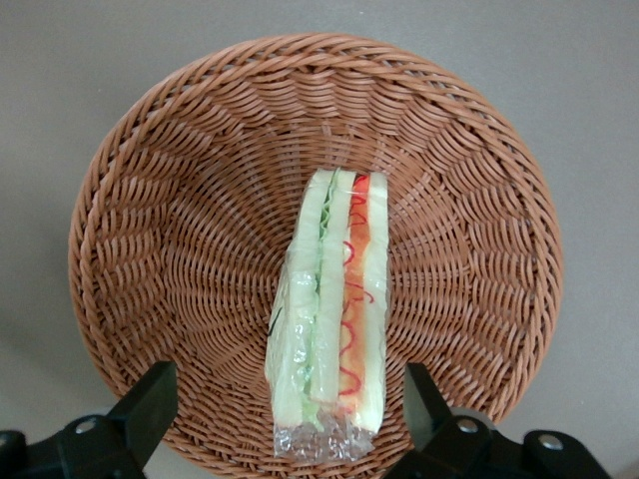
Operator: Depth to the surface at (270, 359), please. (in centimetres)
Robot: 20.4 cm
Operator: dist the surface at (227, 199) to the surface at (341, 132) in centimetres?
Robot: 8.8 cm
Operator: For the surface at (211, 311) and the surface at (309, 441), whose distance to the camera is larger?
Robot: the surface at (211, 311)
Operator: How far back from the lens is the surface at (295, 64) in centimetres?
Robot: 20.0 cm
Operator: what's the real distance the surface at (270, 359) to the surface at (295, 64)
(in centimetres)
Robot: 15.5 cm
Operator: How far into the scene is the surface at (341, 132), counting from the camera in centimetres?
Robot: 24.3 cm
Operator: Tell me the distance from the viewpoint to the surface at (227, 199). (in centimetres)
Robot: 26.2 cm
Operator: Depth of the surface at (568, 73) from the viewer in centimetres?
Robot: 23.9 cm
